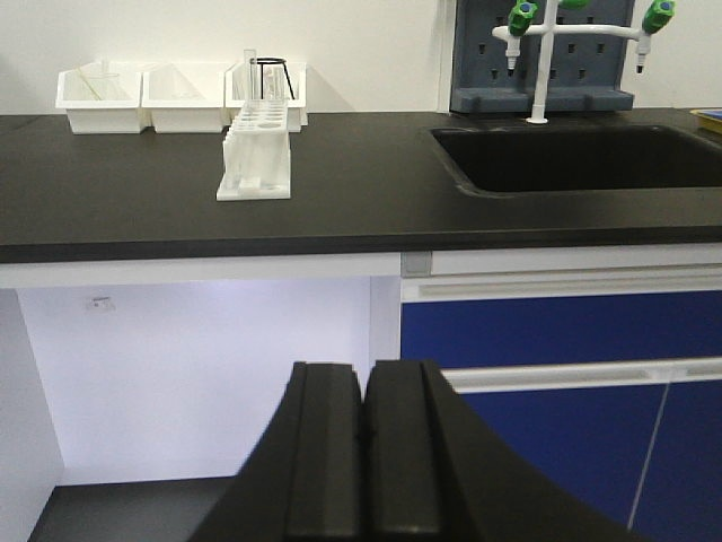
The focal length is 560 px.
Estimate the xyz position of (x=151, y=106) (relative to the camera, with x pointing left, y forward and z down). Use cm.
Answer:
(40.1, 107.7, -28.1)

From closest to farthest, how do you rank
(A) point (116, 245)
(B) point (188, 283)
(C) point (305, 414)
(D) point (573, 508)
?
1. (D) point (573, 508)
2. (C) point (305, 414)
3. (A) point (116, 245)
4. (B) point (188, 283)

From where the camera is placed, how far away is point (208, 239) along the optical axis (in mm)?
643

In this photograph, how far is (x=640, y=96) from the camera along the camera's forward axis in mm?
1410

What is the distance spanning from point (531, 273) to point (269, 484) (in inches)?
26.54

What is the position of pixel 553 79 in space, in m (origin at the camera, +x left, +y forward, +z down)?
(-0.448, 1.313, -0.405)

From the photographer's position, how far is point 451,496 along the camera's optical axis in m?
0.079

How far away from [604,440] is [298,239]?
0.554 m

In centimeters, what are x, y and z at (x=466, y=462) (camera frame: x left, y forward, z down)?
(-1.5, 8.3, 3.1)

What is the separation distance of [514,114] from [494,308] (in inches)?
26.97

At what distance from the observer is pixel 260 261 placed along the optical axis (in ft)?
2.165

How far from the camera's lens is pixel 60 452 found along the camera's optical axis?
3.967 ft

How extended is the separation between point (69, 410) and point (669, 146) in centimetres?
133.4

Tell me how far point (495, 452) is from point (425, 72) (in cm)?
131.6

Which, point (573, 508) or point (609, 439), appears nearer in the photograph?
point (573, 508)

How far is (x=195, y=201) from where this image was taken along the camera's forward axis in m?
0.757

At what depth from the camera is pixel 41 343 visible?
3.547 feet

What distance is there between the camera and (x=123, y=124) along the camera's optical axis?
1104mm

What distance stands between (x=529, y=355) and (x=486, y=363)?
5.9 cm

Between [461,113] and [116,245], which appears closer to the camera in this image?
[116,245]

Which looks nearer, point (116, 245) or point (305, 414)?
point (305, 414)

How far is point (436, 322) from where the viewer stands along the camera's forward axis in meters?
0.731

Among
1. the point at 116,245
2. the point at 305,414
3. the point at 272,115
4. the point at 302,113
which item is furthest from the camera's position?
the point at 302,113
